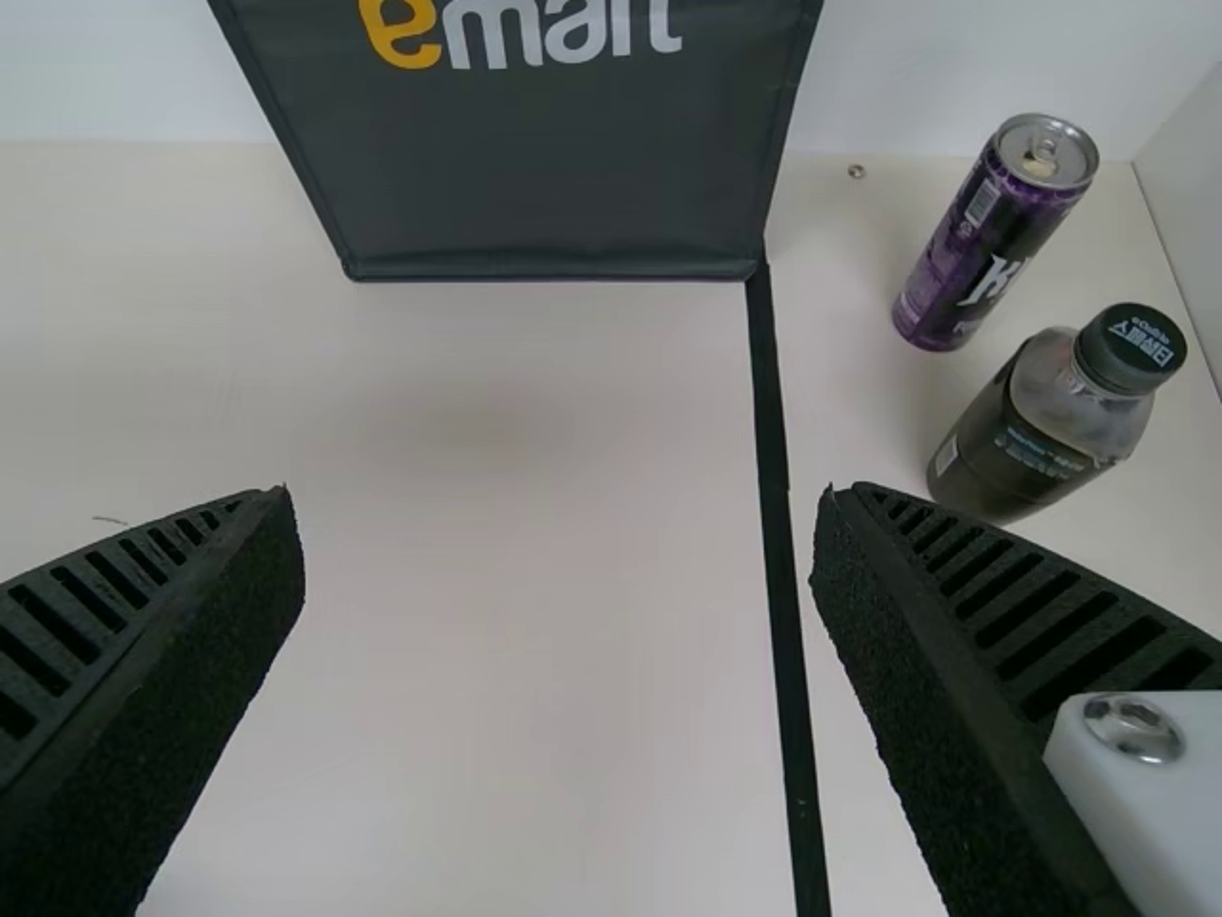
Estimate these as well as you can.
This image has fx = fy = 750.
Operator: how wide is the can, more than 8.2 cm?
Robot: No.
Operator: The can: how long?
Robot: 15.6 cm.
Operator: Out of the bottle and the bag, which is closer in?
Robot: The bottle.
